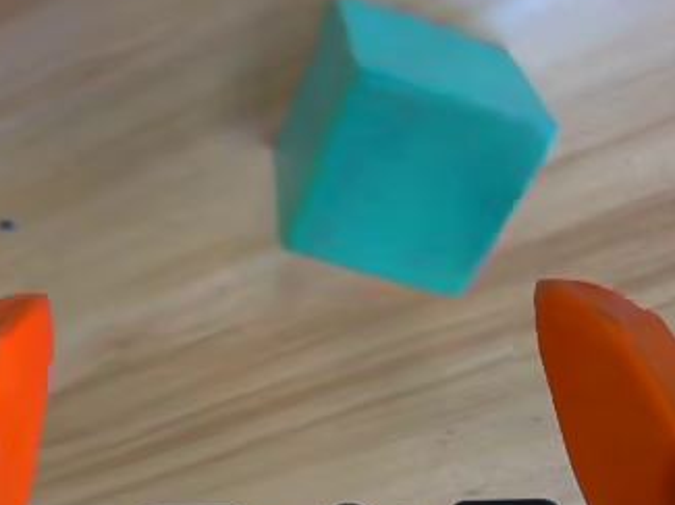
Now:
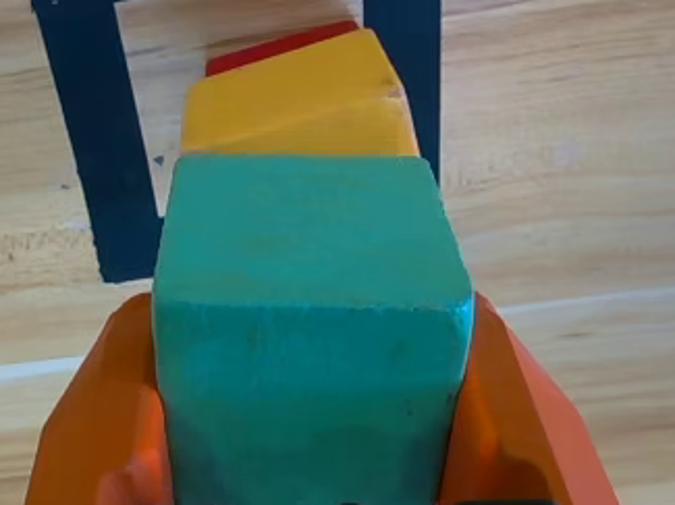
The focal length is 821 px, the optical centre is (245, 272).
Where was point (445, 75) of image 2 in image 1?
out of view
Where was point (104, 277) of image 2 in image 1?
out of view
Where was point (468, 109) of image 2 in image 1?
out of view
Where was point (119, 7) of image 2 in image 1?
out of view
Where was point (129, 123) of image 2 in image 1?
out of view
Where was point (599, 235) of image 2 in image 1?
out of view
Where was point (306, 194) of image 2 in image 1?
out of view
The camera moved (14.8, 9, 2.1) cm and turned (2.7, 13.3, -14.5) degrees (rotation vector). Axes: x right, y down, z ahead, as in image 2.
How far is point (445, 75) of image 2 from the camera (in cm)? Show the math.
Same point in image 1: out of view, so can't triangulate
Depth ≈ 21.7 cm
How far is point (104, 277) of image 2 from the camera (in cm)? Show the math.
Same point in image 1: out of view, so can't triangulate
Depth ≈ 24.9 cm
